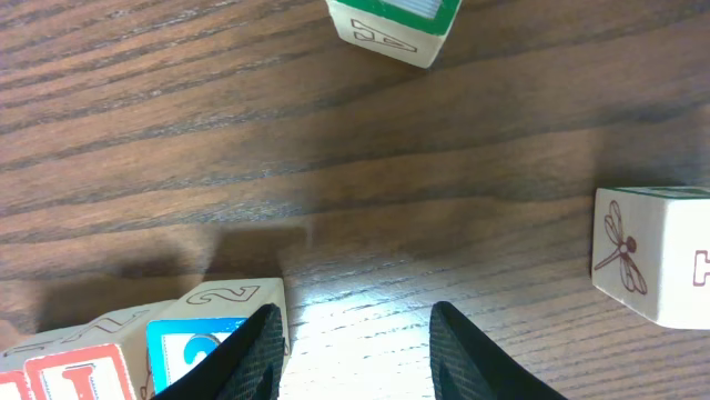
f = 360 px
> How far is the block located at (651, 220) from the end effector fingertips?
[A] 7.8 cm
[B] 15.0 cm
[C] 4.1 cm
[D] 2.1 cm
A
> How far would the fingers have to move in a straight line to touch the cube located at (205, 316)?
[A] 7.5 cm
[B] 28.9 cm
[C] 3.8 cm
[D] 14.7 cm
C
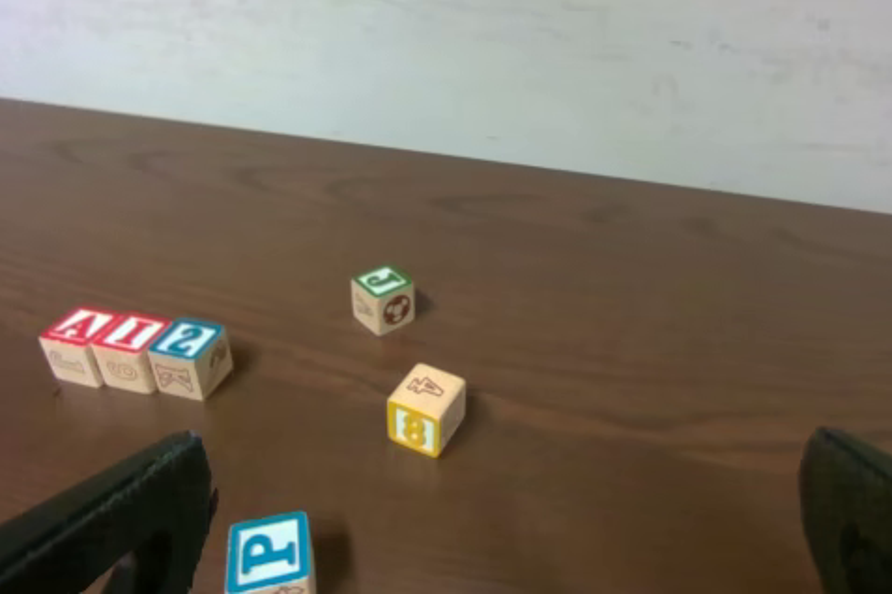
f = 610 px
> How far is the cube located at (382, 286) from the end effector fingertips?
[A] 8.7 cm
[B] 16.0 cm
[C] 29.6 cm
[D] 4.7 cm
C
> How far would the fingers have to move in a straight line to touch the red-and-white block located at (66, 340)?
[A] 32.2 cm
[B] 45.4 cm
A
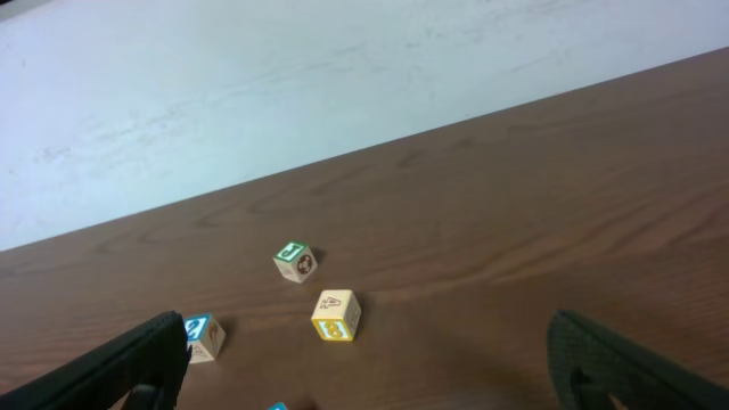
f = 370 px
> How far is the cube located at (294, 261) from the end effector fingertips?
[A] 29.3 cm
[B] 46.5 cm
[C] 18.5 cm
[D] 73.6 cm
A
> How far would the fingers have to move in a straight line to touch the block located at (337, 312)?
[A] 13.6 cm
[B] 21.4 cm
B
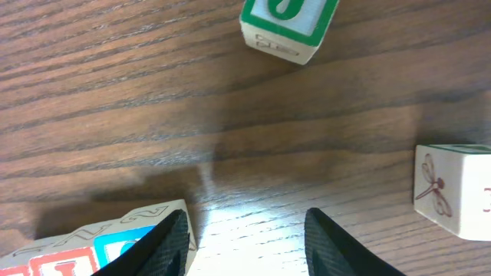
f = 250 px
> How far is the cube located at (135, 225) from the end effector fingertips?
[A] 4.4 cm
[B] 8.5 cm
A
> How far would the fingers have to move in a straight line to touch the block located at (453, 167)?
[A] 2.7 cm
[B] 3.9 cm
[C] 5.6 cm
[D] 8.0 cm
D
